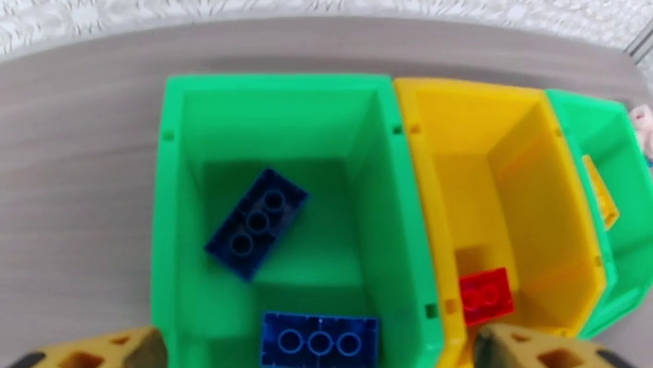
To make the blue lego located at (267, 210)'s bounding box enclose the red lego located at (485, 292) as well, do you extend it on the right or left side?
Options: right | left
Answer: right
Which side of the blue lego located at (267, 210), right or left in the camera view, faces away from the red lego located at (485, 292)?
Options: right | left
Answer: left
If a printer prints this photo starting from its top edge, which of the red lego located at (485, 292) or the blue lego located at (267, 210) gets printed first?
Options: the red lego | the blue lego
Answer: the blue lego
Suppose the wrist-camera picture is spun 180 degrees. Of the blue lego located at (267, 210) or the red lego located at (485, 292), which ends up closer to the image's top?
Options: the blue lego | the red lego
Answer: the red lego
